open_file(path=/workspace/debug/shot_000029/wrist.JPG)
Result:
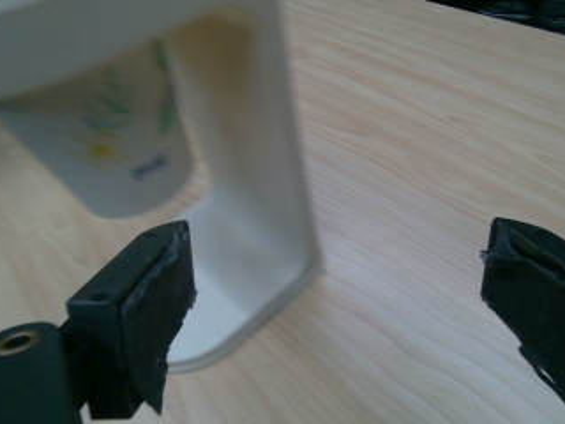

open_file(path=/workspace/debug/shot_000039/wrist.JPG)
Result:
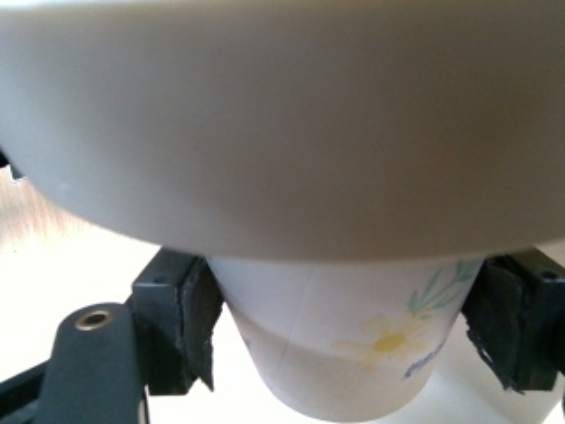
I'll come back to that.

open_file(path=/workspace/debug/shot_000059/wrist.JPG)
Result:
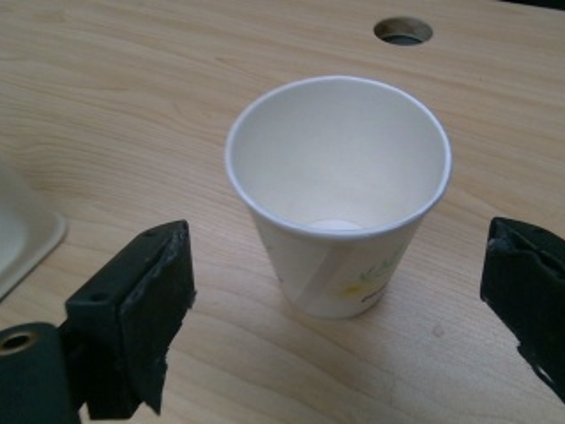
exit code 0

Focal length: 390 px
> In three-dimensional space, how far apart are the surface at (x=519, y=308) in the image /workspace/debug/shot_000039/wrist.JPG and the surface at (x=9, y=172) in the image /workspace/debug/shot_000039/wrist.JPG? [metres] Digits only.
0.449
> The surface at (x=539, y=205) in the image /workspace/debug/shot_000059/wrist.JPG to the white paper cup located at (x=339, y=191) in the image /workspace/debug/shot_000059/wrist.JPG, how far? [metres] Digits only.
0.116
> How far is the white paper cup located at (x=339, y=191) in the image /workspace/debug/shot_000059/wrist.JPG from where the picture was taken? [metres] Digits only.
0.165
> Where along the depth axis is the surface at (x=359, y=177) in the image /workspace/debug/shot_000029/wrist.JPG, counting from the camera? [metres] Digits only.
0.290
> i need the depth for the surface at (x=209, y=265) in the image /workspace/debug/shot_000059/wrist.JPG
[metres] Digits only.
0.191
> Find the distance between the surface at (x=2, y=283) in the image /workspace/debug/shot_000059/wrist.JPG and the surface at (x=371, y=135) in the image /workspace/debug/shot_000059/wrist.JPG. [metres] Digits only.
0.183
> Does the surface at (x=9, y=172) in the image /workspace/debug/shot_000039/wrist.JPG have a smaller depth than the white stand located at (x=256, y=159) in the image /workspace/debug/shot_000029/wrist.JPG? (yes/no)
no
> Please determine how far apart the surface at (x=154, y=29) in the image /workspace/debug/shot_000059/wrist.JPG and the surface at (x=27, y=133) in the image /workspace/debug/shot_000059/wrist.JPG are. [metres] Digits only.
0.147
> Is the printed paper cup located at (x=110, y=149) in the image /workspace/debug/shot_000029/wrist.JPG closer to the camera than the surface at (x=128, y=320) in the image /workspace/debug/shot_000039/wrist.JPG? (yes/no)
no
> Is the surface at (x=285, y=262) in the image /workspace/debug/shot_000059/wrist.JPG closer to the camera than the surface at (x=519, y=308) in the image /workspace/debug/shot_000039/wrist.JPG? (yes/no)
no
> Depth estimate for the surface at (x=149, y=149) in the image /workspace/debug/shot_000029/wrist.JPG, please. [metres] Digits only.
0.142
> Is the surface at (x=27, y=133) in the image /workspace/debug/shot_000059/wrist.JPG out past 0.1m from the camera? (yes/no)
yes
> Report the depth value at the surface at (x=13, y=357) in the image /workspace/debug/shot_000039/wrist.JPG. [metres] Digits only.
0.222
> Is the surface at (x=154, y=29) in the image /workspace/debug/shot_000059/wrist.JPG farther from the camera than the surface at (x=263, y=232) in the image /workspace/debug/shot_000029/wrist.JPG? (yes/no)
yes
